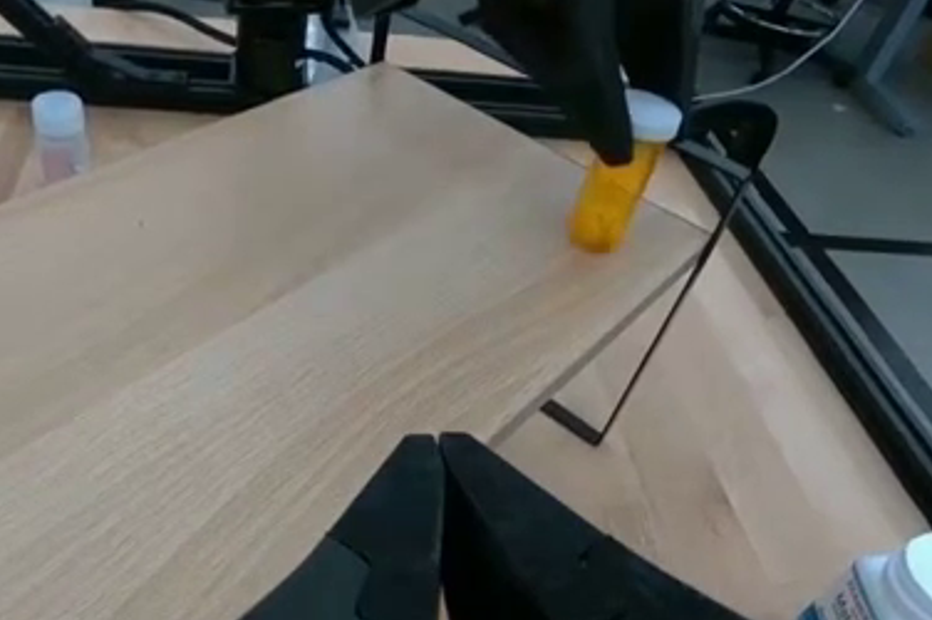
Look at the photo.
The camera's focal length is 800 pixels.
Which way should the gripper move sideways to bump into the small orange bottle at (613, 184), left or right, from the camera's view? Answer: right
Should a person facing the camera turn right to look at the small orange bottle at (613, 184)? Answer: no
